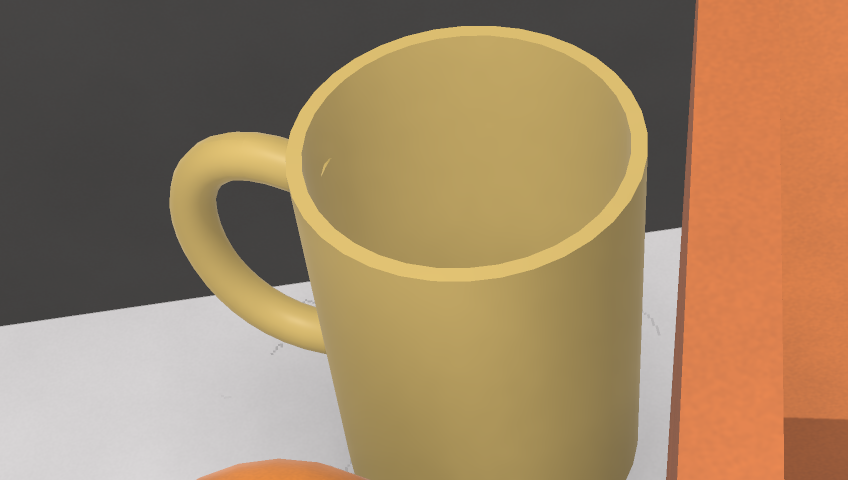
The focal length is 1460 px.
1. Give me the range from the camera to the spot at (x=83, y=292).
~19.4 in.
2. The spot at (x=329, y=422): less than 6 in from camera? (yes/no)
No.
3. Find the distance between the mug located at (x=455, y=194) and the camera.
~12.7 in.
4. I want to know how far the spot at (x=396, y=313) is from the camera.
~10.1 in.
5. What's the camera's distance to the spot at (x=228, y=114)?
~17.4 in.
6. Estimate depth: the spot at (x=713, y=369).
~5.3 in.
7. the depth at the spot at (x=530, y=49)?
~11.3 in.
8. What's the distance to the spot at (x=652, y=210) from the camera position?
~19.5 in.
